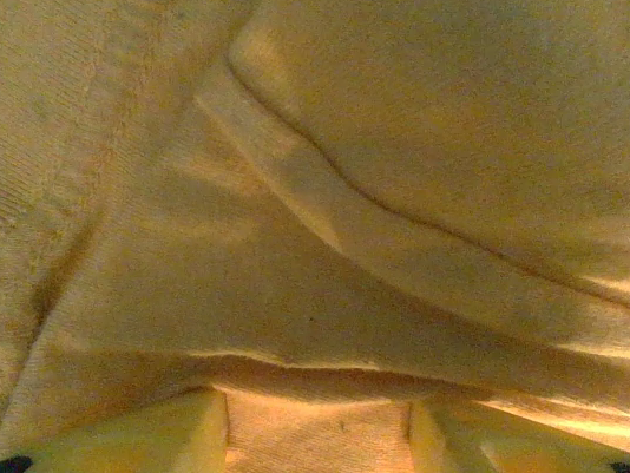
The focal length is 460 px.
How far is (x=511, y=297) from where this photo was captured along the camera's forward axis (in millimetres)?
78

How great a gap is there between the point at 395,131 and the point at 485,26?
0.062ft

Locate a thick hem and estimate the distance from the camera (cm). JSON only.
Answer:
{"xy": [405, 253], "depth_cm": 7.7}

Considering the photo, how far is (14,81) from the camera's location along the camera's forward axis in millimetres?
74

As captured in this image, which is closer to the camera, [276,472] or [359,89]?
[359,89]

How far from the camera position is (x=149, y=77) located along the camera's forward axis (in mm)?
72

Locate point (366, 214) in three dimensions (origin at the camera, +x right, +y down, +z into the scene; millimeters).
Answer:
(8, -4, 76)

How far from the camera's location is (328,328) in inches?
3.19

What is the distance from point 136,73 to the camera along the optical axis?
0.072 m

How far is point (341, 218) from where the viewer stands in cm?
7.6

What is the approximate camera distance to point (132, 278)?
0.266 ft

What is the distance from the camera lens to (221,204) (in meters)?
0.078

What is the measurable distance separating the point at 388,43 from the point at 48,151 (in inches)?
2.29

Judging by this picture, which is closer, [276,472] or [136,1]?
[136,1]

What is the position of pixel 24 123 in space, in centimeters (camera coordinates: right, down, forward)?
(-4.8, -1.9, 7.6)

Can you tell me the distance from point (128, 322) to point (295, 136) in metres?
0.045

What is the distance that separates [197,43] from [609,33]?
0.197 feet
